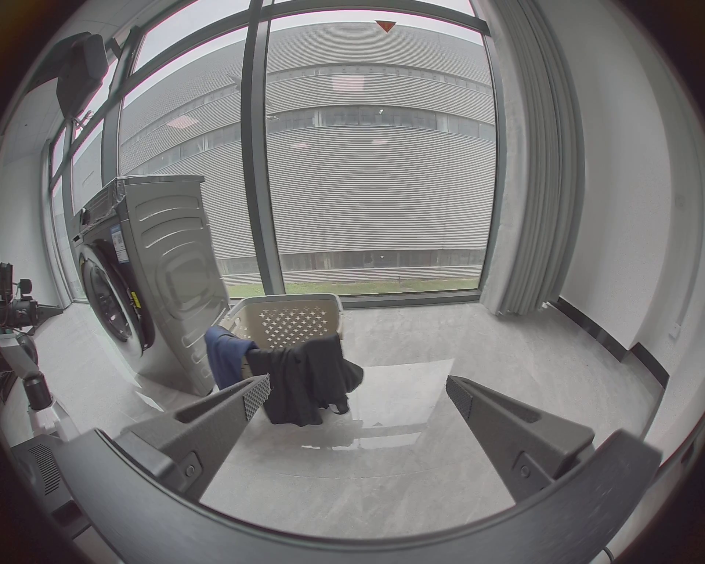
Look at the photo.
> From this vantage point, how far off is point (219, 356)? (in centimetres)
I'd estimate 41.5 centimetres.
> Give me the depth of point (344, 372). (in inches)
Roughly 18.8 inches from the viewpoint.
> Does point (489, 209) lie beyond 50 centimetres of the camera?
Yes
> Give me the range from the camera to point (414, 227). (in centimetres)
Somewhere near 111.5 centimetres.
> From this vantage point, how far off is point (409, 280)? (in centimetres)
Looks like 126.4 centimetres.
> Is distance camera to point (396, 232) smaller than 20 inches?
No
